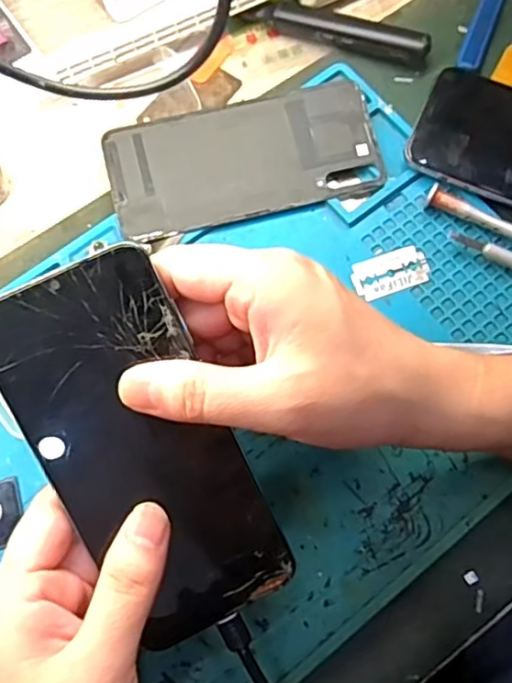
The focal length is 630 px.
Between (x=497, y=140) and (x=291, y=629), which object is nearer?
(x=291, y=629)

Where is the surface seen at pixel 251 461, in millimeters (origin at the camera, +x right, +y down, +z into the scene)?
(-2, 59, 309)

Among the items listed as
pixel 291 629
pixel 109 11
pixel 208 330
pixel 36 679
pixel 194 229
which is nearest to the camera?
pixel 36 679

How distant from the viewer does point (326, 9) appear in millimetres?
391

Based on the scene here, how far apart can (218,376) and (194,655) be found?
14.6 cm

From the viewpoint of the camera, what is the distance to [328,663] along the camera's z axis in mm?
283

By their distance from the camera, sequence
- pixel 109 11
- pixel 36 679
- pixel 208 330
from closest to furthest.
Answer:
pixel 36 679 → pixel 208 330 → pixel 109 11

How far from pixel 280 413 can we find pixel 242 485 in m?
0.05

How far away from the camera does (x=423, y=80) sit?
376 millimetres

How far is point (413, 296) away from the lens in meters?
0.34

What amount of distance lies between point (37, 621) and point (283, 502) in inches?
4.94

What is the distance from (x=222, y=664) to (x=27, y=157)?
0.30m

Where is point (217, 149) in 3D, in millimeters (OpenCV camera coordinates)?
(-22, -109, 356)

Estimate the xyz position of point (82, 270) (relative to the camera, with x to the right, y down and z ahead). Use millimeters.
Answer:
(-65, -27, 236)

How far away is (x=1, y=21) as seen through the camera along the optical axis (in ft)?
1.32

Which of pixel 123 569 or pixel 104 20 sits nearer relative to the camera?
pixel 123 569

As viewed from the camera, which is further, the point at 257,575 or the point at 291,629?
the point at 291,629

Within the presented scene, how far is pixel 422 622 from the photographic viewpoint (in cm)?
28.9

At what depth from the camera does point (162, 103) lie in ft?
1.26

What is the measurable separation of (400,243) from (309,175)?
0.211 feet

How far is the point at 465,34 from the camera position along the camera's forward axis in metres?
0.39

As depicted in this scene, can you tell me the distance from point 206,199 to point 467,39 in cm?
19.4

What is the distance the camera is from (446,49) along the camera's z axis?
389 millimetres
